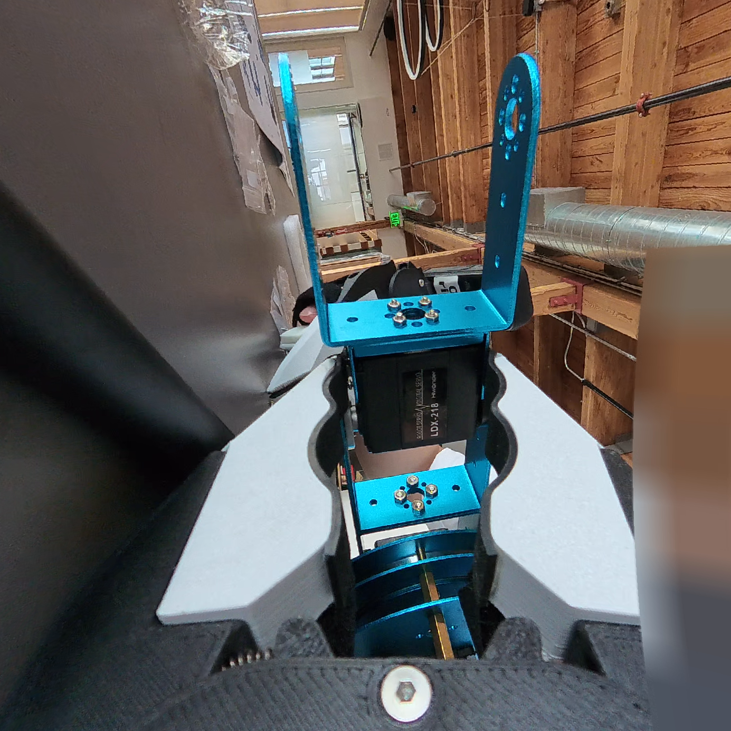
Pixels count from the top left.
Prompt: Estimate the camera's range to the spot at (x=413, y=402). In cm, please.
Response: Roughly 13.5cm from the viewpoint.

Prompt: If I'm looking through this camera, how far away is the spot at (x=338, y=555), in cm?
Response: 7.2cm.

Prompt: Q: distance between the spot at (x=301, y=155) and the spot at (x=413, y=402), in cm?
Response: Estimated: 7.5cm.

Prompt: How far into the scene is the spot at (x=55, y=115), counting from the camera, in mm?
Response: Somewhere near 103mm.

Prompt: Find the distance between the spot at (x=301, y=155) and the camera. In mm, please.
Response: Looks like 117mm.

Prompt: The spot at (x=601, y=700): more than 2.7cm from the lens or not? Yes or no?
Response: yes

